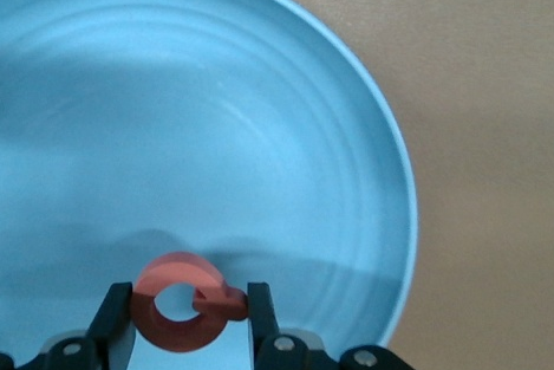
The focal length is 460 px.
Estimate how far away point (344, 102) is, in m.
0.16
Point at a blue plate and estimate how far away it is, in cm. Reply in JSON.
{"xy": [108, 112], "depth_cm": 17.0}
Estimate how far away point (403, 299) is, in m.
0.16
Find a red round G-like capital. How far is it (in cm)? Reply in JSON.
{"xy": [219, 303], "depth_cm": 14.6}
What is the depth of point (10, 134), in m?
0.17
